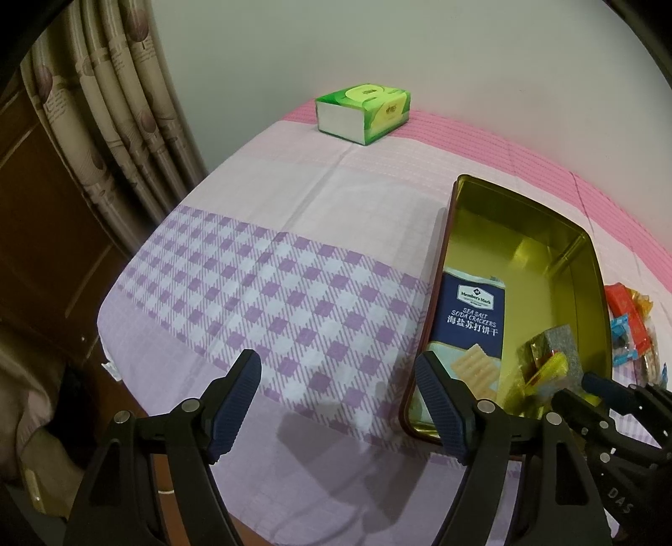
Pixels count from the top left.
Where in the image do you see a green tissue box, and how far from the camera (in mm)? x=363, y=111, 314 mm
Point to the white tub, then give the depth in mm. I don't see any white tub in this image.
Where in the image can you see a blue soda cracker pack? x=473, y=324
